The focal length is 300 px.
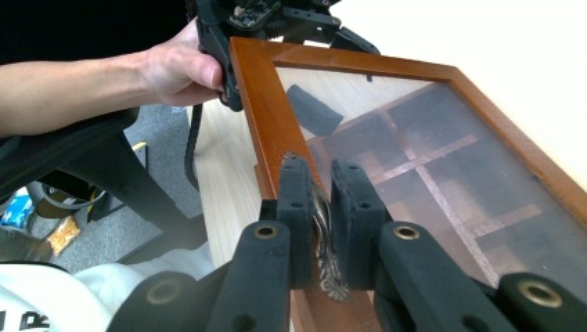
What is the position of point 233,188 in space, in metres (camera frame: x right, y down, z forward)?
(-0.070, 0.026, 0.360)

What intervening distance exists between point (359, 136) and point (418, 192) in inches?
1.95

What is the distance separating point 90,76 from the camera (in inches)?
11.78

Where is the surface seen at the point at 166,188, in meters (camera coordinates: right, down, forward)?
(-0.645, 0.114, 1.542)

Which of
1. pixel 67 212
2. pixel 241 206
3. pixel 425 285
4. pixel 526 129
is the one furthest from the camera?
pixel 67 212

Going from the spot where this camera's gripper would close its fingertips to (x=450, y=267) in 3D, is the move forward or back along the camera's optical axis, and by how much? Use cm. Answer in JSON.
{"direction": "back", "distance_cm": 5.3}

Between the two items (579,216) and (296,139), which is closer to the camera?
(296,139)

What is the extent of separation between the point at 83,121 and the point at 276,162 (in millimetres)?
322

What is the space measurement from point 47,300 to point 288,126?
35.3 centimetres

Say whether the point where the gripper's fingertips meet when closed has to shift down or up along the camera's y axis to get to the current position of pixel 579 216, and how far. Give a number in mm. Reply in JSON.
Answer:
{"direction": "down", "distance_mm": 25}

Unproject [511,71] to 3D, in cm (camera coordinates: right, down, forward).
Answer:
(22.6, -9.9, 30.7)

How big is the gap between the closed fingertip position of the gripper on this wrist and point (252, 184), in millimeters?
247

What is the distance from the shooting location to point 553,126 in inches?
10.43

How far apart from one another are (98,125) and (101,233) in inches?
55.97

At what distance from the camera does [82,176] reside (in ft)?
1.46

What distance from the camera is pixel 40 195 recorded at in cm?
150.2

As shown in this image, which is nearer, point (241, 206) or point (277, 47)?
point (277, 47)

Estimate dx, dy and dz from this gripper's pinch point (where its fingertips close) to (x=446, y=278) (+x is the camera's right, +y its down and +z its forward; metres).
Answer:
(0.020, 0.013, -0.055)

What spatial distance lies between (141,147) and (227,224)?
166.7 centimetres

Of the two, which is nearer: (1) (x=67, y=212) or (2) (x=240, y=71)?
(2) (x=240, y=71)

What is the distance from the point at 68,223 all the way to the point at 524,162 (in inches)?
77.67

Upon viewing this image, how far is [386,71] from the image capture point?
23.3cm

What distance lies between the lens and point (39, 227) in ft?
5.48

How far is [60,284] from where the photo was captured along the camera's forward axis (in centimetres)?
34.5

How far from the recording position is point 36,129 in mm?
342

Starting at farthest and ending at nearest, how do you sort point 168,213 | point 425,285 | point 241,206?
1. point 168,213
2. point 241,206
3. point 425,285

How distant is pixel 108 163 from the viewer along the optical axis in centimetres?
43.9
